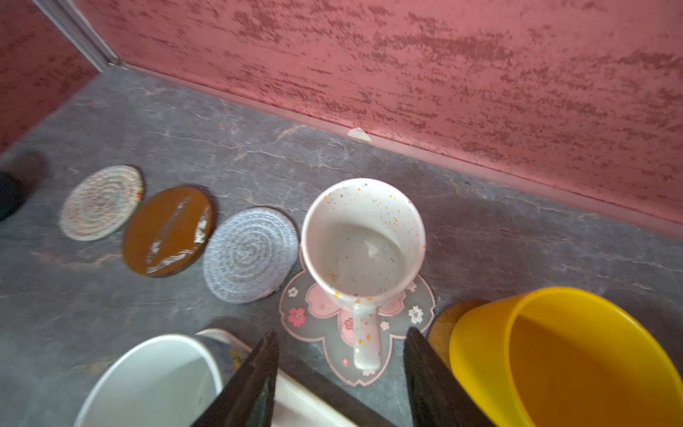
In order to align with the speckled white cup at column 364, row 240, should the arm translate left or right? right
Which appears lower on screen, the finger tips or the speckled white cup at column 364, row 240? the finger tips
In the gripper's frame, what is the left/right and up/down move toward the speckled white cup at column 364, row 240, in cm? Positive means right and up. (2.9, -6.3)
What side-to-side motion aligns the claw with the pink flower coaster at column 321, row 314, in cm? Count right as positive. -1.7
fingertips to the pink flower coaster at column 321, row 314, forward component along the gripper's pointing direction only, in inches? 4.3
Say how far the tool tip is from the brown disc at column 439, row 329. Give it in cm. 16.5
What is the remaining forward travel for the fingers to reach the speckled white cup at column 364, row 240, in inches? 6.5
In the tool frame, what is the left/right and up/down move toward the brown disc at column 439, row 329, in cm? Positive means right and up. (9.3, -10.3)
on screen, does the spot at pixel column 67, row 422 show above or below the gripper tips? below
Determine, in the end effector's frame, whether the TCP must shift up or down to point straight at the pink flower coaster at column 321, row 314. down
